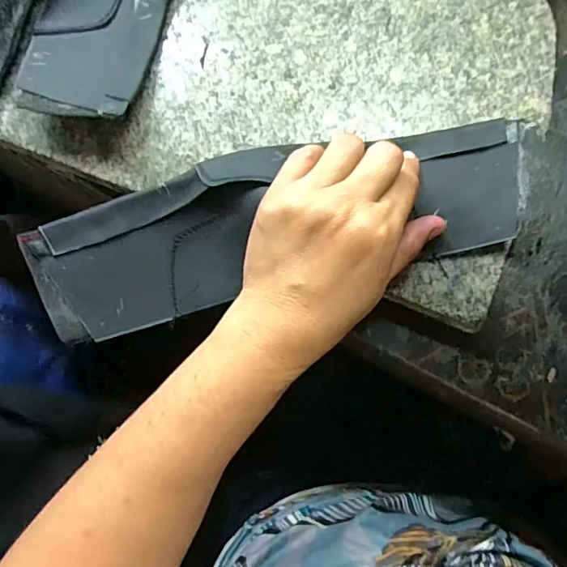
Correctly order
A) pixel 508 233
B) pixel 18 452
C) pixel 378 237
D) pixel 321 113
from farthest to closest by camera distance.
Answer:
pixel 18 452, pixel 321 113, pixel 508 233, pixel 378 237

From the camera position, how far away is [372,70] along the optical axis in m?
0.321

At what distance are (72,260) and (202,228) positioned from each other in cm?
8.2

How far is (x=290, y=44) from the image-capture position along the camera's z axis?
32.7 cm

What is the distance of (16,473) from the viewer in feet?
1.180

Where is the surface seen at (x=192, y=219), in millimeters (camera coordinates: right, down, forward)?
(-57, -40, 299)

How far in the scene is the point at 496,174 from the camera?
0.296 meters

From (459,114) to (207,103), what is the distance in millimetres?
167

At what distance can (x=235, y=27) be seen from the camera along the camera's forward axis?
33.0 cm

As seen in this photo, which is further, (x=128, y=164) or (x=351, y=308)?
(x=128, y=164)

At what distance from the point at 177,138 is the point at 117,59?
0.219ft

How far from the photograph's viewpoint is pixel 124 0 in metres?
0.327

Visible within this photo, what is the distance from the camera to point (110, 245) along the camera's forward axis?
11.80 inches

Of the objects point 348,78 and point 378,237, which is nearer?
point 378,237

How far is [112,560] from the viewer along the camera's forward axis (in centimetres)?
23.9

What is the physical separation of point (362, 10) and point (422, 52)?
52mm

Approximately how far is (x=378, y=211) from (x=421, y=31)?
0.164 m

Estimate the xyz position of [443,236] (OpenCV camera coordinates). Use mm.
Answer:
(97, -28, 288)

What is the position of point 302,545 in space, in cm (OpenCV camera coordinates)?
(1.4, 19.7, 35.8)

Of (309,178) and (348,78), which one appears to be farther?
(348,78)

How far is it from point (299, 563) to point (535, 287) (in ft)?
0.824

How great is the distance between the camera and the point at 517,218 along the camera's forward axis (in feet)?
0.939

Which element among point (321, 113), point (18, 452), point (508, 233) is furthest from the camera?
point (18, 452)
